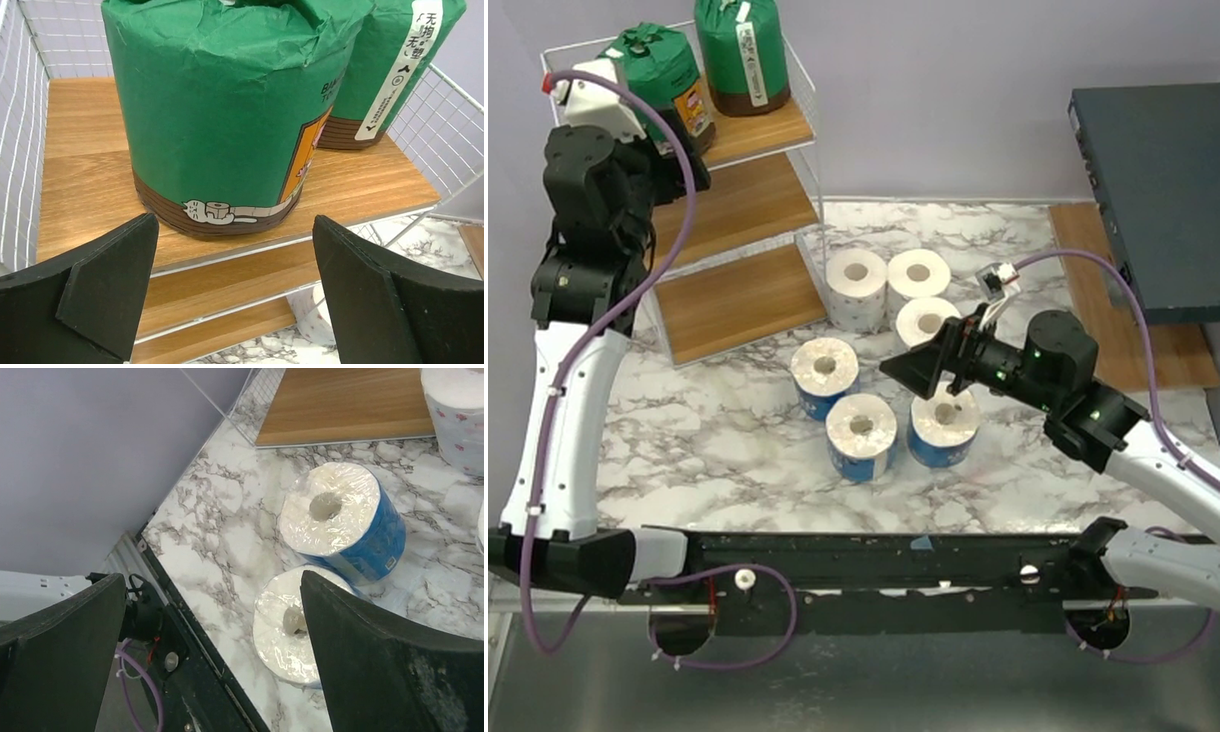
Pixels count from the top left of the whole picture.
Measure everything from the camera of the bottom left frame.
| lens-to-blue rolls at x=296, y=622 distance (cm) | 30.4 |
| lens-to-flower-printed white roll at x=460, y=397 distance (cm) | 27.2 |
